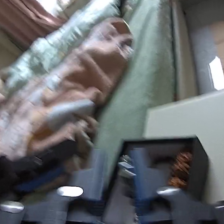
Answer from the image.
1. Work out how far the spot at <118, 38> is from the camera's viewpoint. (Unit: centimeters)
56.2
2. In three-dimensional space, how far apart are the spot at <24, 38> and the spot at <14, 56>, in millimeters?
316
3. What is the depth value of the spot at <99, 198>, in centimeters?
7.9
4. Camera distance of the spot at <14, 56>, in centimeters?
215.9
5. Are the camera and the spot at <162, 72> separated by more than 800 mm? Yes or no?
No.
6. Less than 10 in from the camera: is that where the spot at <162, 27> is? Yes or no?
No.
